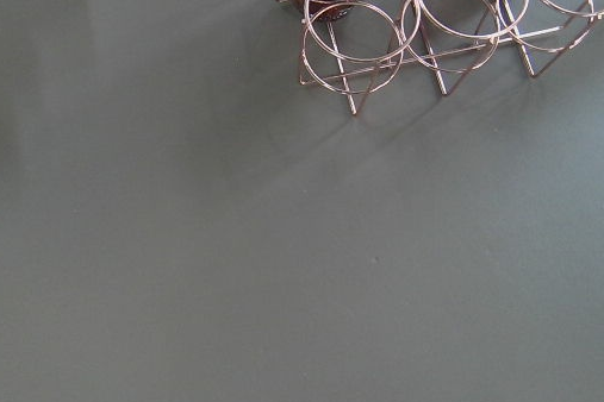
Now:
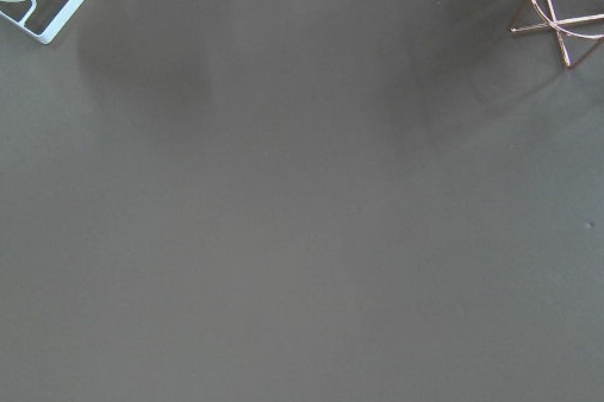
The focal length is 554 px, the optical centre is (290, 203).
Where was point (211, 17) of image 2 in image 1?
[20, 80]
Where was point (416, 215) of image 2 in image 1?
[219, 261]
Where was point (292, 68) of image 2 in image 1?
[100, 127]
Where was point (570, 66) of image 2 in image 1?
[355, 113]
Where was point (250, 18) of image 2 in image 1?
[59, 80]
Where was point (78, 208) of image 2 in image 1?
out of view
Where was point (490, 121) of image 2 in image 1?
[285, 169]
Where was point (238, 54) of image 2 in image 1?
[48, 115]
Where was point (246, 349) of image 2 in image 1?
out of view
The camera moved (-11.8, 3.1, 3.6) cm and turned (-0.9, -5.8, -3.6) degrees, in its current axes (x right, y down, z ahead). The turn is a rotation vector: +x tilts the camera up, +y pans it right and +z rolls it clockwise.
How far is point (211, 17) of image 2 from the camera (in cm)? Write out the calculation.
Match in image 1: (20, 80)
Lens distortion: small
With the camera's turn undone = (20, 80) rotated by (0.9, 5.8, 3.6) degrees = (94, 62)
Parallax in x = 94 - 211 = -117 px
Pixels from centre = 94 - 290 = -196 px
Depth = (focal length * move right - pixels from centre * move ahead) / parallax = (554 * (-11.8) - (-196) * 3.6) / (-117) = (-6537.2 - (-705.6)) / (-117) = -5831.6 / (-117) = 49.8 cm
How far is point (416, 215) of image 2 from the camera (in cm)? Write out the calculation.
Match in image 1: (219, 261)
Lens distortion: small
With the camera's turn undone = (219, 261) rotated by (0.9, 5.8, 3.6) degrees = (272, 249)
Parallax in x = 272 - 416 = -144 px
Pixels from centre = 272 - 290 = -18 px
Depth = (focal length * move right - pixels from centre * move ahead) / parallax = (554 * (-11.8) - (-18) * 3.6) / (-144) = (-6537.2 - (-64.8)) / (-144) = -6472.4 / (-144) = 44.9 cm
